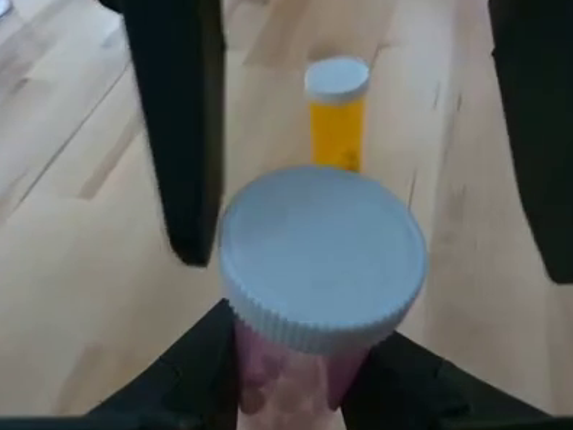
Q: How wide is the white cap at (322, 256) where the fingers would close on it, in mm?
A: 25 millimetres, roughly.
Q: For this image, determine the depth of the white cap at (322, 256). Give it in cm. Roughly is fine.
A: 6 centimetres, roughly.
